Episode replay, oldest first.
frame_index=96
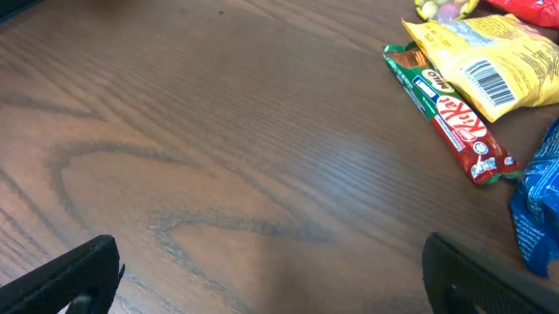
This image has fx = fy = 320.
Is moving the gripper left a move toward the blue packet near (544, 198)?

No.

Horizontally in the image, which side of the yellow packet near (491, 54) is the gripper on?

Left.

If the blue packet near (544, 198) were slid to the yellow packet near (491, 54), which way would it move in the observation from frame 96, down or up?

Up.

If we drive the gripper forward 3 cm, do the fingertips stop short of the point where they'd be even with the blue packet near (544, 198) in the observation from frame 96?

Yes.

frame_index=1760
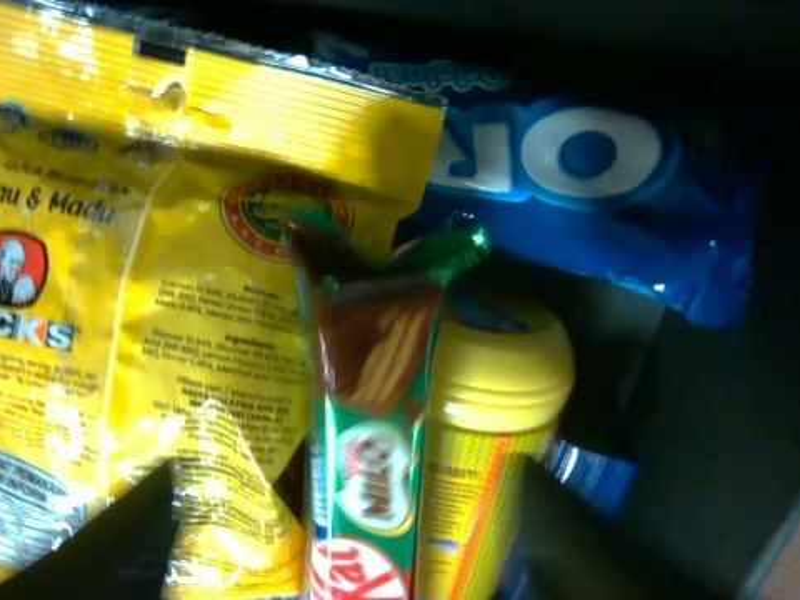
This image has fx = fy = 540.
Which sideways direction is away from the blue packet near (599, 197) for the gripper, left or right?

Left.

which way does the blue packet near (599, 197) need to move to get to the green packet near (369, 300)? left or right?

Left.

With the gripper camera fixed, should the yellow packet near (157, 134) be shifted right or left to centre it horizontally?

Right.

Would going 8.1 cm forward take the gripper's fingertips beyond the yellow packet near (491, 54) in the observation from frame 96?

No.

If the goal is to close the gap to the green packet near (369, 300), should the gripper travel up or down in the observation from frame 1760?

Up.

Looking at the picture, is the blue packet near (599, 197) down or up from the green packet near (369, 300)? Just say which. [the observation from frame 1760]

Up.

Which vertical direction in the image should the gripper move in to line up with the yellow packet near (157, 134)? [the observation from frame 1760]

Up.

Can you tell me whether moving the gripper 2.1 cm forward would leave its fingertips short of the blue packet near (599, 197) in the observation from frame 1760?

Yes.

